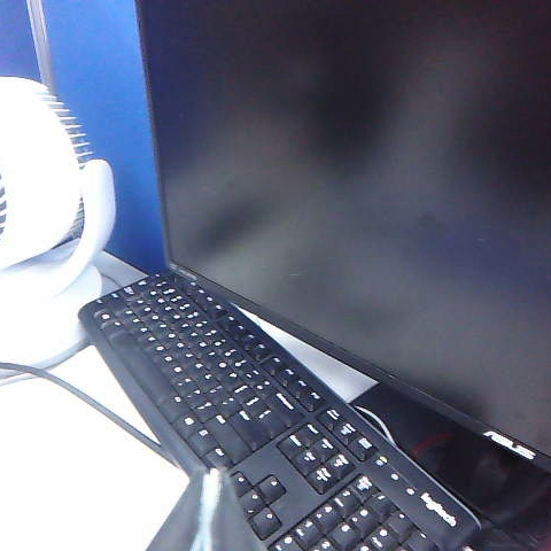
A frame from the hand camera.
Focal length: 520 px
How far into the scene is the monitor located at (388, 175), counting from the camera?

From the viewpoint of this photo, the monitor located at (388, 175) is 29.3 cm away.

how far is the monitor located at (388, 175) off the gripper centerline, left or right?

Compared with the fingertips, the monitor located at (388, 175) sits off to the side by 7.7 cm to the right.

